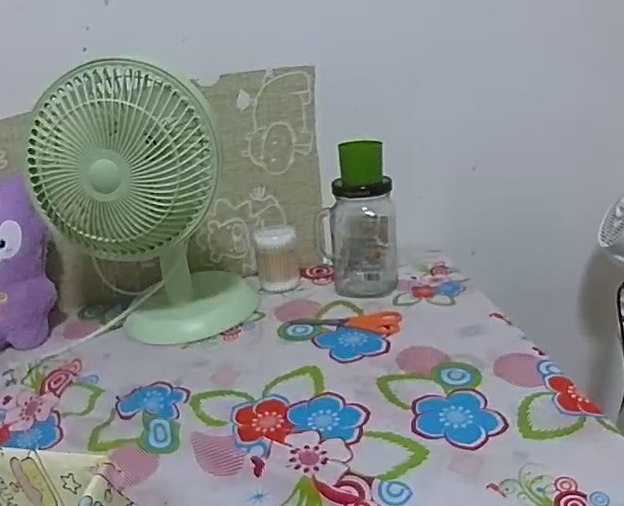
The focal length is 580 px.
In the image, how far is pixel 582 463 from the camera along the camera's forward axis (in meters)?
0.380

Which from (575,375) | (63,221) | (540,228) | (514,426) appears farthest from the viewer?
(575,375)

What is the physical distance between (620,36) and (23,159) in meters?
0.851

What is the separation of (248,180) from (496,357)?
41.2 centimetres

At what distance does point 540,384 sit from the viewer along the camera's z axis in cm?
48.7

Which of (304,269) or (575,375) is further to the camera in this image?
(575,375)

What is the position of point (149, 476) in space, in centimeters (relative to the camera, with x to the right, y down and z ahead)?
(-13.5, 17.3, 42.4)

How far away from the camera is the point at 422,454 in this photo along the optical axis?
16.40 inches

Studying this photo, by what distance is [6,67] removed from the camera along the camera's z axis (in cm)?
66.9

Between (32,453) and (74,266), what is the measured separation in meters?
0.491

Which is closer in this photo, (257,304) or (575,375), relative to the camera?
(257,304)

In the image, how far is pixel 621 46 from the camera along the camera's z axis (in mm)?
787

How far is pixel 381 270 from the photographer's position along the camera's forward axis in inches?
27.19

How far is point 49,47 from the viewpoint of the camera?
67.3 cm

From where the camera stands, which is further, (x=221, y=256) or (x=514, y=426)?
(x=221, y=256)

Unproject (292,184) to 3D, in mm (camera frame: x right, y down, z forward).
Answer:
(-28, -94, 789)

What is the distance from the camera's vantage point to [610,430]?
409mm

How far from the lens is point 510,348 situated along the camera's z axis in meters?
0.554

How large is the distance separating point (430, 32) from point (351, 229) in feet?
1.028

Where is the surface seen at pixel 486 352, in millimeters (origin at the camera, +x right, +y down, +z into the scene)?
(174, 98, 550)

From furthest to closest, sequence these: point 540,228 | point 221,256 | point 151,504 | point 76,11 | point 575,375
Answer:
point 575,375
point 540,228
point 221,256
point 76,11
point 151,504

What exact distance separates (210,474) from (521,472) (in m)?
0.241

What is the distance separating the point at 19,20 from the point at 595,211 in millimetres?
918
